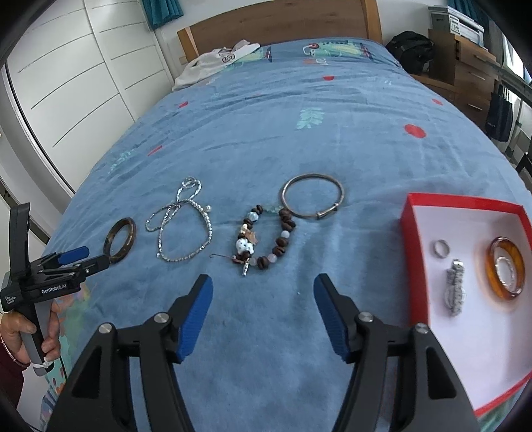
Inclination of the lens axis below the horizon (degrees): 49
